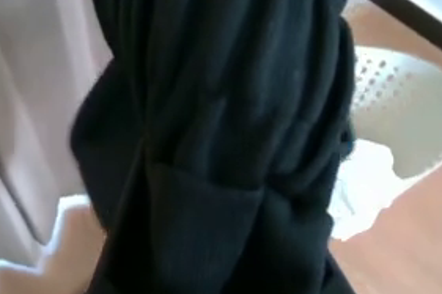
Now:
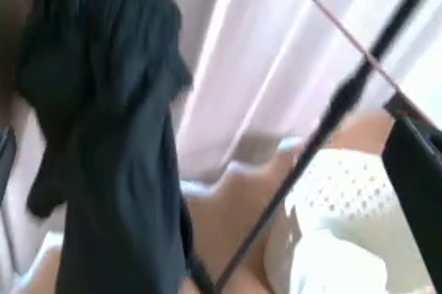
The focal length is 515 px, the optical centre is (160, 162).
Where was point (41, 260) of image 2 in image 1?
[61, 223]
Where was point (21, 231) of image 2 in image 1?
[32, 196]
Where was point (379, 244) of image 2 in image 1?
[383, 133]
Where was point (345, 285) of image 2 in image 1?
[355, 178]
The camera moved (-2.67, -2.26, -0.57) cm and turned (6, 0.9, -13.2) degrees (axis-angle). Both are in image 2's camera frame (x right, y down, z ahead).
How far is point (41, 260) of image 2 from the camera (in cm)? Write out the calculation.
Same point in image 1: (61, 223)
Lens distortion: small
Corrected for the turn = (61, 223) rotated by (-6, -0.9, 13.2) degrees = (33, 253)
Disparity in x = 33 - 41 = -8 px, too small to triangulate
Depth by eye ≈ 134.8 cm
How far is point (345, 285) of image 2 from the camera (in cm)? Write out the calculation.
Same point in image 1: (355, 178)
Lens distortion: small
Corrected for the turn = (355, 178) rotated by (-6, -0.9, 13.2) degrees = (333, 275)
Disparity in x = 333 - 345 = -12 px
Pixels from centre = 333 - 160 = 173 px
Depth = (focal length × move right - pixels from centre × move ahead) / disparity = (515 × (-2.67) - 173 × (-0.57)) / (-12) = (-1375.05 - (-98.61)) / (-12) = -1276.44 / (-12) = 106.4 cm
